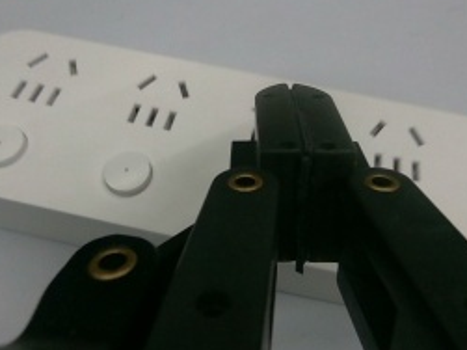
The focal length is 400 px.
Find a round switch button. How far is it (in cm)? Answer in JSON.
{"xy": [127, 172], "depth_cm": 12.4}
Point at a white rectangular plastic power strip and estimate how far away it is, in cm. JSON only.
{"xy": [54, 114], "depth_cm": 13.6}
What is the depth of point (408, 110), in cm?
14.7
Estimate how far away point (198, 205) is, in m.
0.122
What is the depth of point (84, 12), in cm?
21.1
